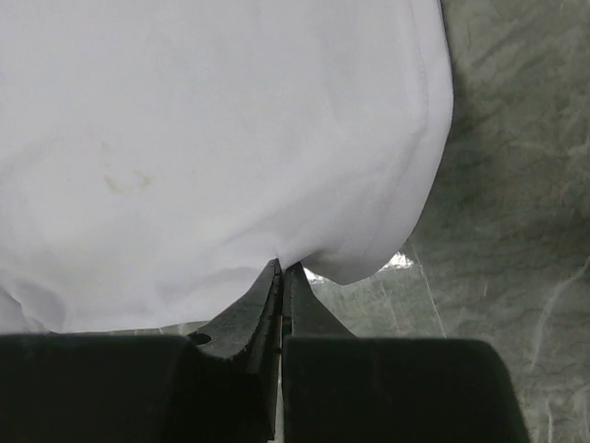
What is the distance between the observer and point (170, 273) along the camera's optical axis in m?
0.271

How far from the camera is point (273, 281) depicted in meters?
0.117

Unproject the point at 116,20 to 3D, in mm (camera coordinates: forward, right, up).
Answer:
(243, -115, 129)

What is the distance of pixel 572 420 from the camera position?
17.3 cm

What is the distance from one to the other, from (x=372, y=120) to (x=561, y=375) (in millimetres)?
147

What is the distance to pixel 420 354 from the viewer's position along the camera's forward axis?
0.107ft

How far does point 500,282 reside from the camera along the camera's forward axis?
17.3cm

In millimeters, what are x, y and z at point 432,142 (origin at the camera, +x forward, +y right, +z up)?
(170, 62, 36)

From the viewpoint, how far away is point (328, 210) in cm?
19.9

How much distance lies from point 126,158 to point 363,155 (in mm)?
172

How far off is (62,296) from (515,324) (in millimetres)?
354

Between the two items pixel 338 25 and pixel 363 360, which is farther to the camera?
pixel 338 25

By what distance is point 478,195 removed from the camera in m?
0.170

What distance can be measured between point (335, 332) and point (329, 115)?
13.6 centimetres

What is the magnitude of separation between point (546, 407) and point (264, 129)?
198 mm

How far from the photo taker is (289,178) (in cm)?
20.8

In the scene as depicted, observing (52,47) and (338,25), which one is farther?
(52,47)

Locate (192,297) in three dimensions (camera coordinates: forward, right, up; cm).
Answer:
(26.7, -7.3, -5.3)

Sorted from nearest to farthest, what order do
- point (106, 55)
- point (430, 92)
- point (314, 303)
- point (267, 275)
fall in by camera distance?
1. point (314, 303)
2. point (267, 275)
3. point (430, 92)
4. point (106, 55)

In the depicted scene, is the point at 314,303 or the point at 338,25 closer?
the point at 314,303

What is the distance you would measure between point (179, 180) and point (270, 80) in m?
0.091

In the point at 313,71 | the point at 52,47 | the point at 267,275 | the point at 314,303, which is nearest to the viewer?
the point at 314,303

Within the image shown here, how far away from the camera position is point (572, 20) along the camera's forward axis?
14.2 centimetres
